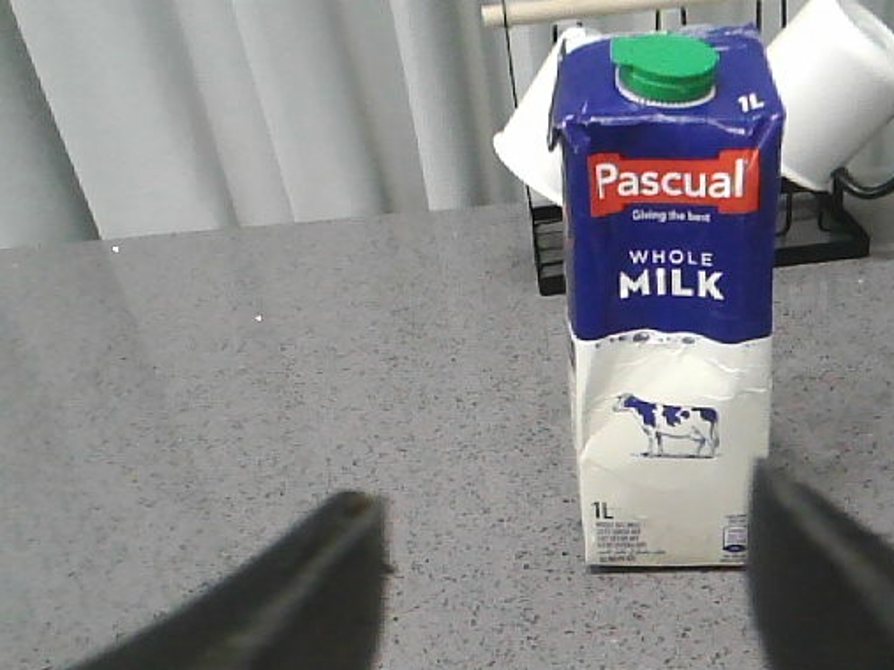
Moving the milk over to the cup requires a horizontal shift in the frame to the right.
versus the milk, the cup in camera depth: farther
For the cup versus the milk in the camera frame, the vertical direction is up.
